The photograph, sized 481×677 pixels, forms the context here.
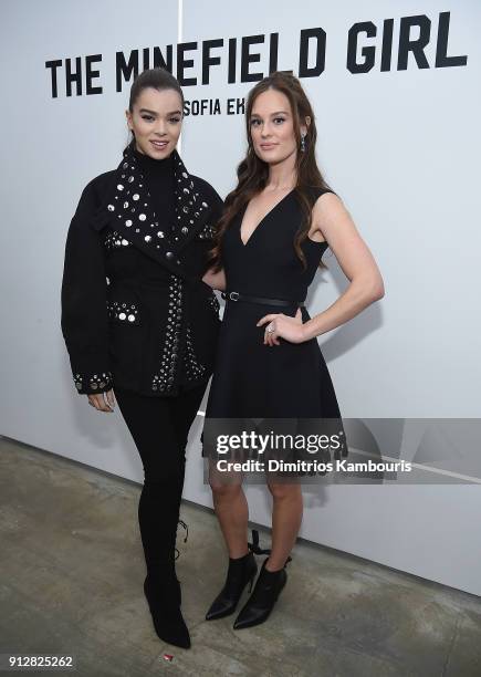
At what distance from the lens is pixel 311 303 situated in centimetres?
217

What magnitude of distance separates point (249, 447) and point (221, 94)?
132 cm

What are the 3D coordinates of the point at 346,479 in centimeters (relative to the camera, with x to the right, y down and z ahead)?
(41, 55, 225)

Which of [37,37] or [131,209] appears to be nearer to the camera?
[131,209]

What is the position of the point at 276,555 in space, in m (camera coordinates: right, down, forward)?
(0.12, 0.71, 1.89)

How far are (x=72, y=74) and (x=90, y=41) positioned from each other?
0.16 meters

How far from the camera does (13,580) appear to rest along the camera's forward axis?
2068 millimetres

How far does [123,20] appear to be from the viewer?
2355 millimetres

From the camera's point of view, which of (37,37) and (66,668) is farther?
(37,37)

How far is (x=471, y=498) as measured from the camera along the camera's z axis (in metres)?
2.00

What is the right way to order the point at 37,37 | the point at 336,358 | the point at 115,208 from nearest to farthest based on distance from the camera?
the point at 115,208 < the point at 336,358 < the point at 37,37

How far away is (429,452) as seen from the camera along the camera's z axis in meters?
2.06

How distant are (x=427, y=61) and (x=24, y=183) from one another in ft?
6.36

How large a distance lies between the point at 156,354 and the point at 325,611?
3.55ft

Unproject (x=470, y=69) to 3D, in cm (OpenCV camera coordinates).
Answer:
(68, -80, 171)

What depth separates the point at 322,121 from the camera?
1.99 m

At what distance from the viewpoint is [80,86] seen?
8.32ft

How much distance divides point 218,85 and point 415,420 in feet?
4.70

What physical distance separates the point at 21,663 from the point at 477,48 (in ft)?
7.39

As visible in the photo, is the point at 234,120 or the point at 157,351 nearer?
the point at 157,351

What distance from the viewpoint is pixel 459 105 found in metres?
1.75

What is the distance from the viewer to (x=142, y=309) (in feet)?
5.26

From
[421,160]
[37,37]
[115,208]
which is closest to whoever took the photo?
[115,208]
